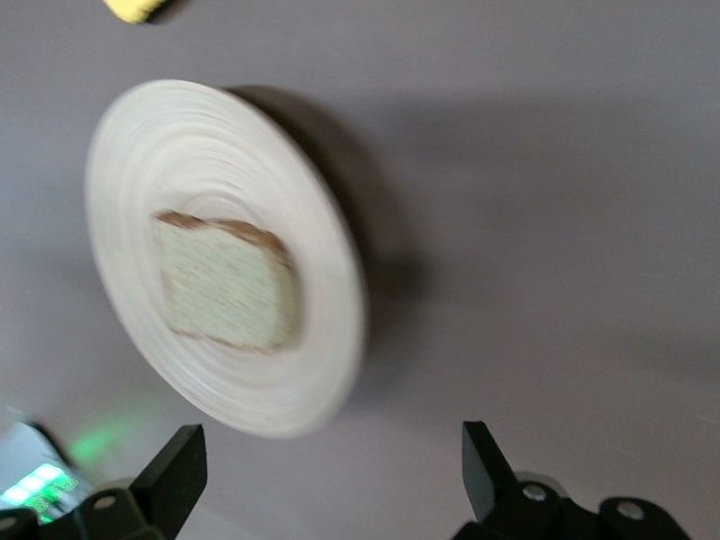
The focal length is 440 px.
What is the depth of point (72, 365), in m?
0.639
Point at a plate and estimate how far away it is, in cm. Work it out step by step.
Location: (183, 146)
Endpoints: (140, 86), (312, 429)
Size in pixels = √((312 − 140)² + (429 − 86)²) = 384 px
Actual size ≈ 29.6 cm
Distance = focal length × actual size / size in pixels = 440 × 29.6 / 384 = 33.9 cm
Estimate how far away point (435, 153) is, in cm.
27.3
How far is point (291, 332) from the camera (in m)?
0.353
